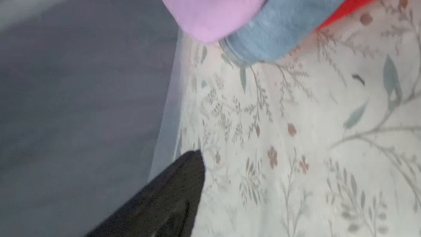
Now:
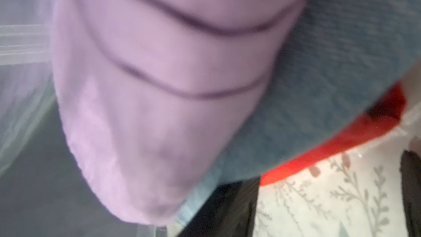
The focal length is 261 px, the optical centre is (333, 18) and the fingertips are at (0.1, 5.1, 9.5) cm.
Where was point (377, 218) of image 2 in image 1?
out of view
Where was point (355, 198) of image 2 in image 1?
[408, 30]
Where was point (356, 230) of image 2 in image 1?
[404, 57]
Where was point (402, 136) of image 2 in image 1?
out of view
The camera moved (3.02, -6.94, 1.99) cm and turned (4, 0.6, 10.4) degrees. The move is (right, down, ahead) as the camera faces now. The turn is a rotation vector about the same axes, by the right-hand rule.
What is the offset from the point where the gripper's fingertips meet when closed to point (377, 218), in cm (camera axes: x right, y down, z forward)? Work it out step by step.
Match in image 1: out of view, so can't triangulate
Depth ~ 11.2 cm
Right of the camera ~ 1.9 cm
Down from the camera ~ 8.0 cm
Offset = (right, down, depth) - fingertips = (1.9, 8.0, 11.2) - (0.1, 5.1, 9.5) = (1.8, 2.9, 1.7) cm
Would closing now pinch that exact spot? no
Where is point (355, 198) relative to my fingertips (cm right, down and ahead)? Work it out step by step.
Match in image 1: (408, 30)
Lens distortion: small
Without the rotation = (408, 30) rotated by (-4, -0.6, -10.4) degrees = (408, 35)
Shift in y = 35 - 198 = -163 px
Pixels from centre = 35 - 18 = 17 px
Depth = (focal length * move down - pixels from centre * move ahead) / shift = (261 * (-6.94) - 17 * 1.99) / (-163) = (-1811.34 - 33.83) / (-163) = -1845.17 / (-163) = 11.3 cm
Right of the camera ~ 1.0 cm
Down from the camera ~ 7.3 cm
Offset = (right, down, depth) - fingertips = (1.0, 7.3, 11.3) - (0.1, 5.1, 9.5) = (0.9, 2.2, 1.8) cm
Would closing now pinch that exact spot? no
